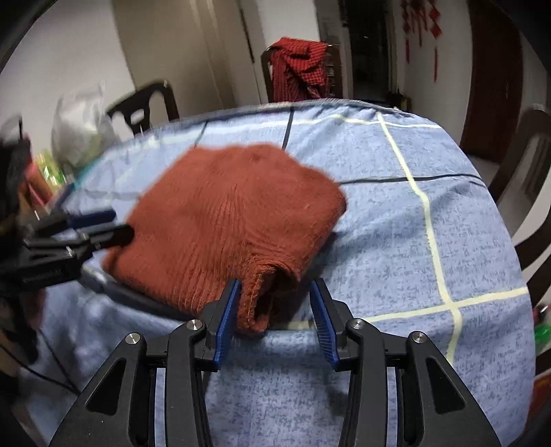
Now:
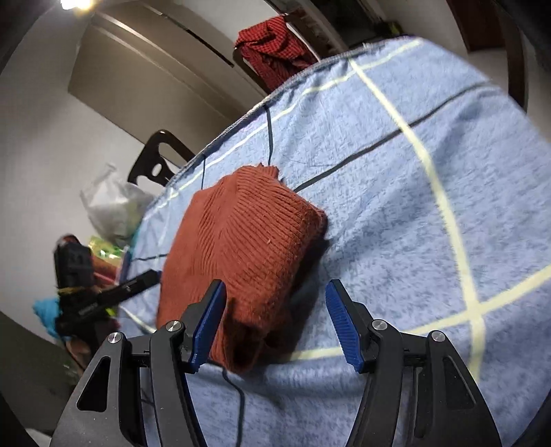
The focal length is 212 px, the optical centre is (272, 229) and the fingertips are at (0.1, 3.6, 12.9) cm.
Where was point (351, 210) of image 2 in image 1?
[360, 216]
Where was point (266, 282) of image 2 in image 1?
[305, 238]
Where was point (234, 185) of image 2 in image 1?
[253, 154]
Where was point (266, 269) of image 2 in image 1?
[306, 227]
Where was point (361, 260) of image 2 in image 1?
[367, 253]
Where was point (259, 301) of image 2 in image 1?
[299, 254]
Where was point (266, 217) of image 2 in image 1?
[300, 188]
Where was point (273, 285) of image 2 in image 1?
[312, 243]
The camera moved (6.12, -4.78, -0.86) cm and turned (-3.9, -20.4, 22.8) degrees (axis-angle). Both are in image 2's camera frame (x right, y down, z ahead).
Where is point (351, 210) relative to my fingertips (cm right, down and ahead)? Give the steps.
Match in image 1: (360, 216)
Lens distortion: small
Without the rotation = (360, 216) rotated by (3.9, 20.4, -22.8) degrees = (449, 137)
Disparity in x = 449 - 351 = 98 px
Pixels from centre = 449 - 272 = 177 px
Depth = (focal length * move right - pixels from centre * move ahead) / disparity = (212 * 6.12 - 177 * (-0.86)) / 98 = (1297.44 - (-152.22)) / 98 = 1449.66 / 98 = 14.8 cm
Right of the camera: about 5.8 cm
Down from the camera: about -1.4 cm
Offset = (right, down, depth) - fingertips = (5.8, -1.4, 14.8) - (0.1, 3.6, 12.9) = (5.7, -5.0, 1.9) cm
Would the fingertips close on that exact spot? no
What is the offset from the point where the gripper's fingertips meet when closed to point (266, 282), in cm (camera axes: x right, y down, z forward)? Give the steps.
Match in image 1: (305, 238)
Lens distortion: small
Without the rotation = (305, 238) rotated by (3.9, 20.4, -22.8) degrees = (387, 192)
Disparity in x = 387 - 266 = 121 px
Pixels from centre = 387 - 272 = 115 px
Depth = (focal length * move right - pixels from centre * move ahead) / disparity = (212 * 6.12 - 115 * (-0.86)) / 121 = (1297.44 - (-98.9)) / 121 = 1396.34 / 121 = 11.5 cm
Right of the camera = (x - centre x) * depth / focal length = (266 - 272) * 11.5 / 212 = -0.3 cm
Down from the camera = (y - centre y) * depth / focal length = (282 - 229) * 11.5 / 212 = 2.9 cm
Offset = (right, down, depth) - fingertips = (-0.3, 2.9, 11.5) - (0.1, 3.6, 12.9) = (-0.4, -0.7, -1.4) cm
Would the fingertips close on that exact spot? maybe
